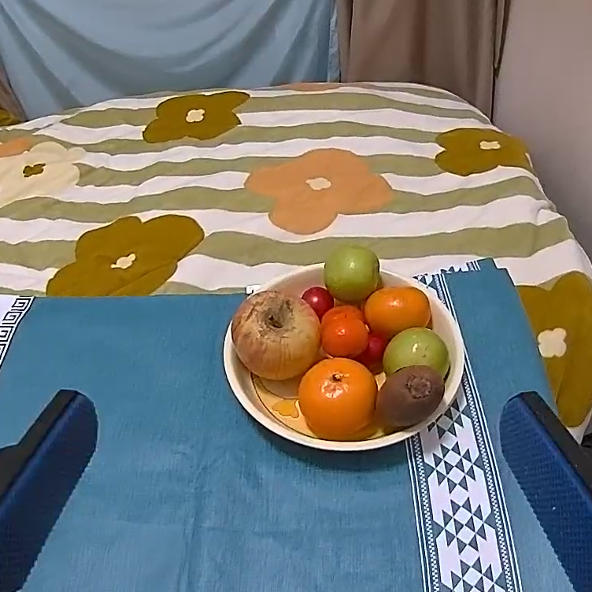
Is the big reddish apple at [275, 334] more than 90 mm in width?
No.
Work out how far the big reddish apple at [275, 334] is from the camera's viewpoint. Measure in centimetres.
36.7 cm.
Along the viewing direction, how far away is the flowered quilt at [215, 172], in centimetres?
102.4 cm.
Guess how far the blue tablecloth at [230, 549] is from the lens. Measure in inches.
11.8 in.
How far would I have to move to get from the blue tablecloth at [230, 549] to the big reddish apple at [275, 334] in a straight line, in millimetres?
167 mm.
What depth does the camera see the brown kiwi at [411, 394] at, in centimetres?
31.1 cm.
